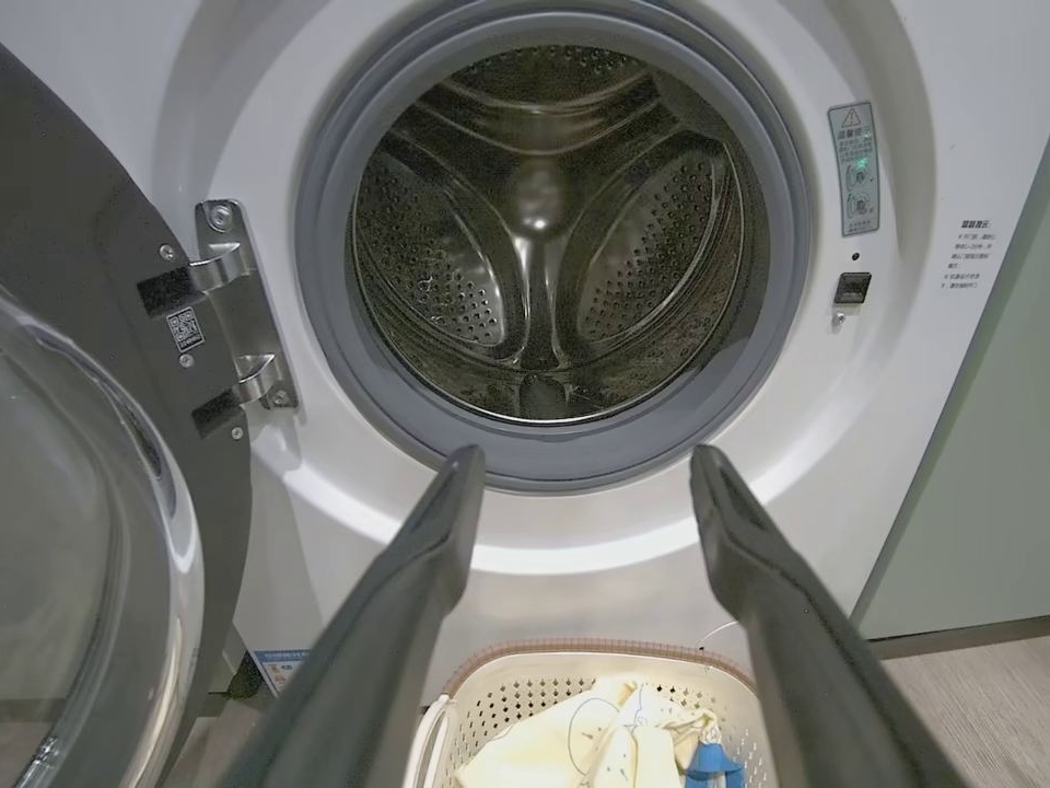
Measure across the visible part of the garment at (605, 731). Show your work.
Physical size: about 19.3 cm
Opposite edges: (502, 731), (719, 731)
Apparent size = 719 - 502 = 217 px
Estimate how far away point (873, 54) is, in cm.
28.0
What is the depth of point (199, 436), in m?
0.293
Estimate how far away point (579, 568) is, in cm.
46.1
